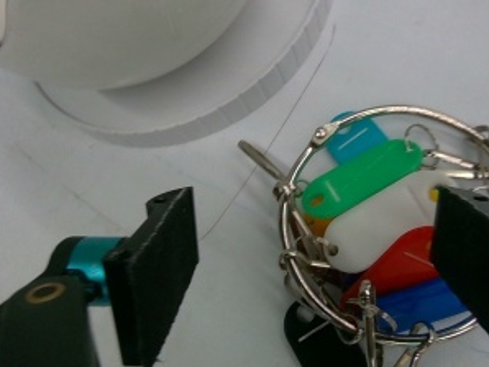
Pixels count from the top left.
**Question:** Length of the green tag (longest side)?
a: 0.046 meters
b: 0.030 meters
**Answer:** a

